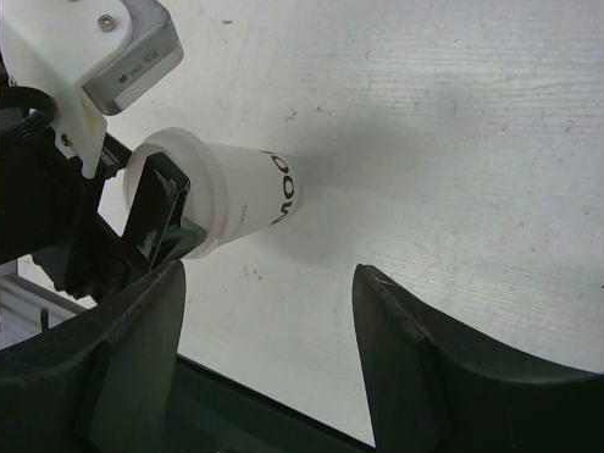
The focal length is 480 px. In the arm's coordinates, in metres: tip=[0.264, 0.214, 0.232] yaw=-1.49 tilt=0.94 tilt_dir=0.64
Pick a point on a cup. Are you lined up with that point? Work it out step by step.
Cup: at (236, 206)
Going straight down, the gripper lands at: (464, 211)
Gap right in the picture ≈ -0.127 m
Gap up in the picture ≈ 0.002 m
Picture right, in the arm's axes = (cos(yaw), sin(yaw)) = (cos(-1.49), sin(-1.49)) = (0.081, -0.997)
Picture up, in the arm's axes = (-sin(yaw), cos(yaw)) = (0.997, 0.081)
Move = gap right × picture right + gap up × picture up = -0.127 × (0.081, -0.997) + 0.002 × (0.997, 0.081) = (-0.008, 0.127) m
Target = tip + move = (0.264, 0.214) + (-0.008, 0.127) = (0.256, 0.341) m
Distance to move = √((-0.008)² + 0.127²) = 0.127 m
Lined up (within 0.02 m)? 0.127 ≥ 0.02, so no
